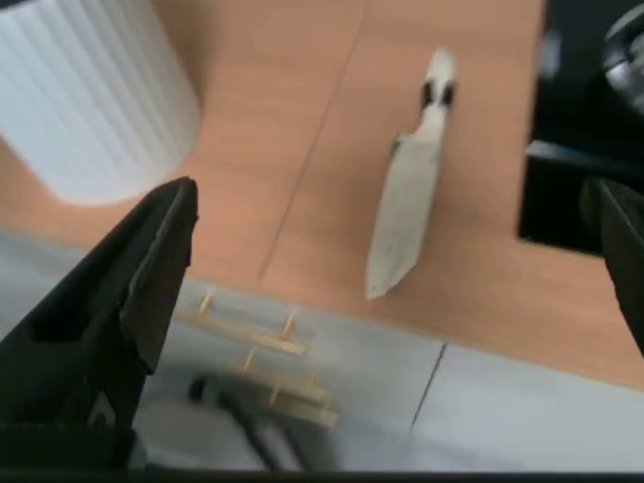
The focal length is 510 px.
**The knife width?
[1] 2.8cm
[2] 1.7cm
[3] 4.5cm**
3

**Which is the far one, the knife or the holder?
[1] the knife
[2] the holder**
1

